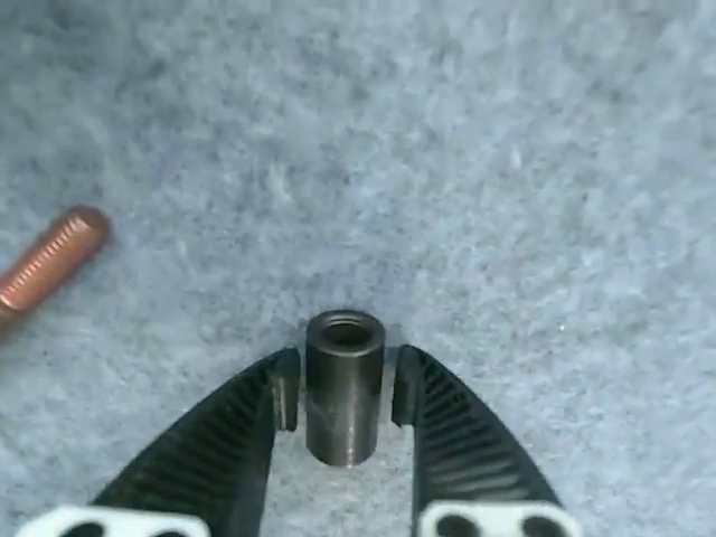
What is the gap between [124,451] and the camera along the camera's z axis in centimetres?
13.7

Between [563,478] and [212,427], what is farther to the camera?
[563,478]

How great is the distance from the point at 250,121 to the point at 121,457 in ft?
0.323

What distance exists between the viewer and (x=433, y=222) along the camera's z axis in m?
0.107

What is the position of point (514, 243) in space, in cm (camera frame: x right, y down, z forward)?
(3.5, -0.4, 11.0)

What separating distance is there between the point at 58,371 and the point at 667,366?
0.485 feet

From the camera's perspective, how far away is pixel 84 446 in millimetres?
136

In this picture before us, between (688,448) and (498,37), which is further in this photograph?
(688,448)

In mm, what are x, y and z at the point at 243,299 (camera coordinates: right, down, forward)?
(-24, 9, 116)

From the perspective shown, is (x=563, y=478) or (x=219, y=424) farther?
(x=563, y=478)

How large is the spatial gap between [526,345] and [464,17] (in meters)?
0.074

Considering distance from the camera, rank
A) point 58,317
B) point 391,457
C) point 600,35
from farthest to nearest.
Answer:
point 391,457 → point 58,317 → point 600,35

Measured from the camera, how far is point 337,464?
12.0cm

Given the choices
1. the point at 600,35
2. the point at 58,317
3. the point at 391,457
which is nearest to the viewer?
the point at 600,35

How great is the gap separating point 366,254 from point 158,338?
54mm

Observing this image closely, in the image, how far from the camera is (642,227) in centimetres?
10.8

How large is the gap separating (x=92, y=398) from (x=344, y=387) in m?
0.068

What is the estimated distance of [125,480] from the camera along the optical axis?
3.22 inches

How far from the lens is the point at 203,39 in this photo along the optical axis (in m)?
0.092

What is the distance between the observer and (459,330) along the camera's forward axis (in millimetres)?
120

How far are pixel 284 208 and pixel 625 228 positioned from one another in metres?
0.072

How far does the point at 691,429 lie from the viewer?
0.432 feet

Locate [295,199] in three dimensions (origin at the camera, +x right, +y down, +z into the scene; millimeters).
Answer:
(-11, -13, 105)
